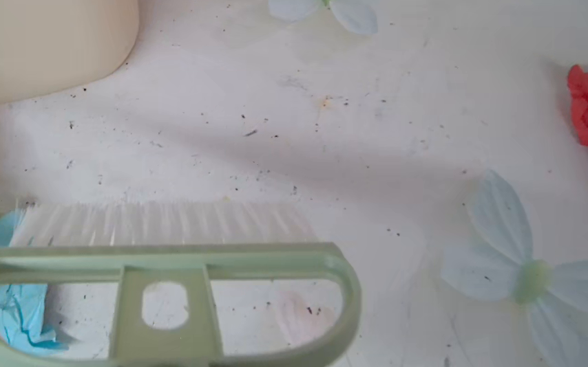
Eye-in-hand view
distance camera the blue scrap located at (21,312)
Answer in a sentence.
From the viewpoint of this photo, the blue scrap located at (21,312) is 9.8 in away.

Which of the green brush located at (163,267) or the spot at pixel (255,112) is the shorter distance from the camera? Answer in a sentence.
Comparing the green brush located at (163,267) with the spot at pixel (255,112), the nearer to the camera is the green brush located at (163,267).

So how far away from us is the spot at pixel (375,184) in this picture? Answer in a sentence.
The image puts the spot at pixel (375,184) at a depth of 13.4 in.

